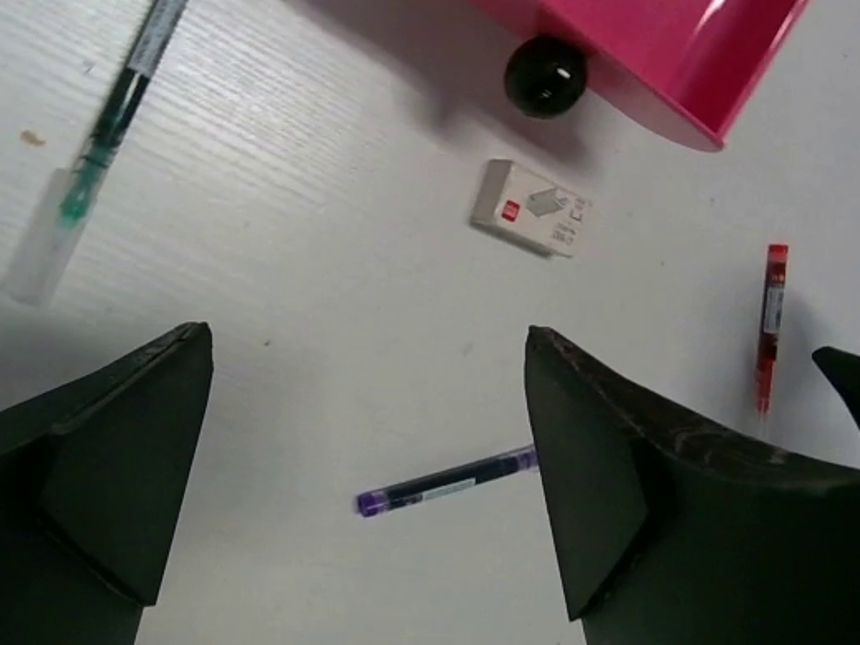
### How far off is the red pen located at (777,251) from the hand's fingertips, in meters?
0.37 m

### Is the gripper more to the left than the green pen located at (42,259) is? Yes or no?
no

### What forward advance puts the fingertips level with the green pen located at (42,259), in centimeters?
6 cm

